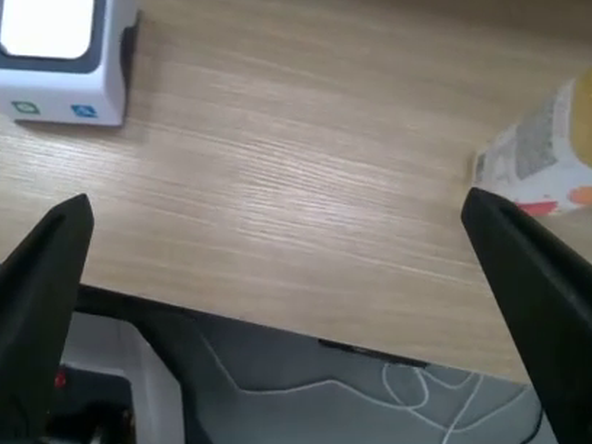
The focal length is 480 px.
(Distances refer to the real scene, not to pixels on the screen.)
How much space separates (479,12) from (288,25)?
164 mm

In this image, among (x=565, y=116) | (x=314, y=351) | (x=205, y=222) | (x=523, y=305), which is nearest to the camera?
(x=523, y=305)

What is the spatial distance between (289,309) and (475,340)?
5.46 inches

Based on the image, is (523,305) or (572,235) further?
(572,235)

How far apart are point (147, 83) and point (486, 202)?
12.93 inches

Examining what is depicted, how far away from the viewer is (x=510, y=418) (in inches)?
41.74

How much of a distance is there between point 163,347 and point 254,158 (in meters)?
0.759

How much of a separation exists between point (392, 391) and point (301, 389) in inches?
7.71

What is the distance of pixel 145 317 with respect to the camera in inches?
40.10

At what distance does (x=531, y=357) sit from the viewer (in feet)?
0.323

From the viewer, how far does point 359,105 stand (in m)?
0.396

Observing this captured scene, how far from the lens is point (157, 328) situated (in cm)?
101.7

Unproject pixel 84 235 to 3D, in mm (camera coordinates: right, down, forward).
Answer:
(-50, 3, 108)

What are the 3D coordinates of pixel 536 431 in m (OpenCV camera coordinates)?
(0.502, 0.445, 1.062)

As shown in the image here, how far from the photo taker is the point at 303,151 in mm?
382

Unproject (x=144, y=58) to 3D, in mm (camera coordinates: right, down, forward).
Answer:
(-125, -135, 382)

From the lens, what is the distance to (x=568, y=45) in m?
0.431

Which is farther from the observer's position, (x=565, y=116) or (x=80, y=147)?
(x=80, y=147)

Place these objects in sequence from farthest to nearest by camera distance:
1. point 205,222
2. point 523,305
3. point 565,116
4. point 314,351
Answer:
1. point 314,351
2. point 205,222
3. point 565,116
4. point 523,305

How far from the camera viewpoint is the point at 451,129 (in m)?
0.401

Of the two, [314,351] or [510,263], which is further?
[314,351]

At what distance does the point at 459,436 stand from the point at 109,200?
96.2cm

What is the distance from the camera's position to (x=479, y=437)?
3.428 feet
